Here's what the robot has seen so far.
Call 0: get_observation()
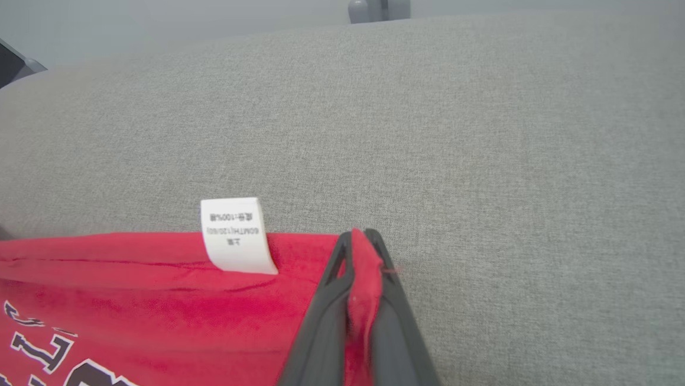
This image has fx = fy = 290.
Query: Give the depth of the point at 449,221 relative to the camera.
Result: about 0.170 meters
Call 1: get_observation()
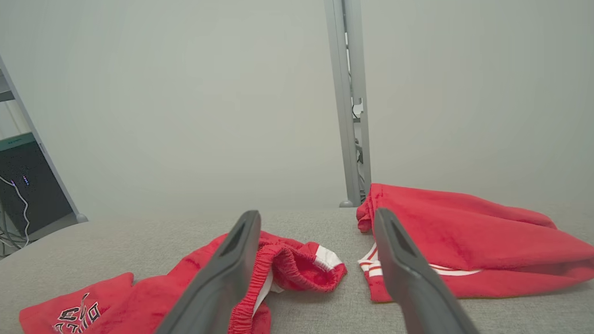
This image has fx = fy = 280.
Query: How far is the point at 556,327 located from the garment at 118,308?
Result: about 0.358 meters
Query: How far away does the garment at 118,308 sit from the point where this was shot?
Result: about 0.238 meters
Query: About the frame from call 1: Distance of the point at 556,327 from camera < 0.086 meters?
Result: no
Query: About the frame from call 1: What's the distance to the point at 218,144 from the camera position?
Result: about 0.791 meters
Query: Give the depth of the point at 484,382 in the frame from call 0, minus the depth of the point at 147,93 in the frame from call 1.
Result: -0.658 meters
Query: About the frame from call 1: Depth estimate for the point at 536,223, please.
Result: about 0.286 meters
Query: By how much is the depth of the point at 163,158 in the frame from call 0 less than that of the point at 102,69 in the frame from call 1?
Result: 0.541 meters
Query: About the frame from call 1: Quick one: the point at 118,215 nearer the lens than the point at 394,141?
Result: no
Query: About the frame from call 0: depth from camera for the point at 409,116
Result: about 0.217 meters
